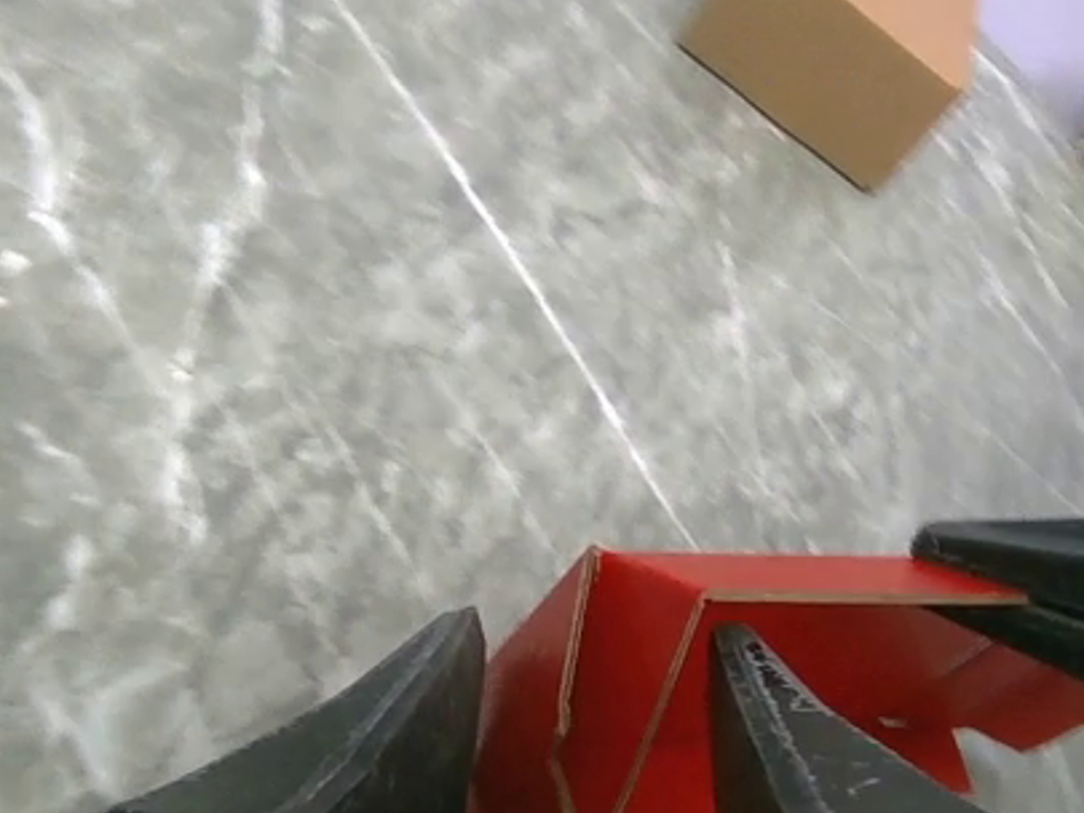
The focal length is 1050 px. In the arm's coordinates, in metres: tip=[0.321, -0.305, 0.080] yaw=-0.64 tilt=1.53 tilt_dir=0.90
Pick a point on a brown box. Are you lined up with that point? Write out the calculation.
Brown box: at (836, 20)
Where the gripper would land, going straight down: (592, 644)
Gap right in the image ≈ 0.090 m
Gap up in the image ≈ 0.278 m
Image right, in the arm's axes = (cos(yaw), sin(yaw)) = (cos(-0.64), sin(-0.64)) = (0.802, -0.597)
Image up, in the arm's axes = (-sin(yaw), cos(yaw)) = (0.597, 0.802)
Move = gap right × image right + gap up × image up = 0.090 × (0.802, -0.597) + 0.278 × (0.597, 0.802) = (0.238, 0.169) m
New position = tip + move = (0.321, -0.305) + (0.238, 0.169) = (0.559, -0.136) m
Length of the move = √(0.238² + 0.169²) = 0.292 m
Lined up (within 0.02 m)? 0.292 ≥ 0.02, so no
